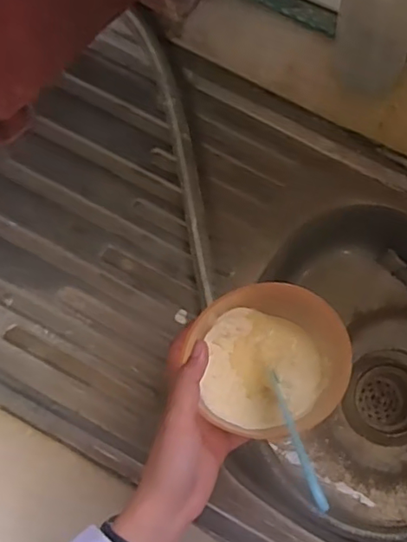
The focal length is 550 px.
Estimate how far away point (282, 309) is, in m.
0.390
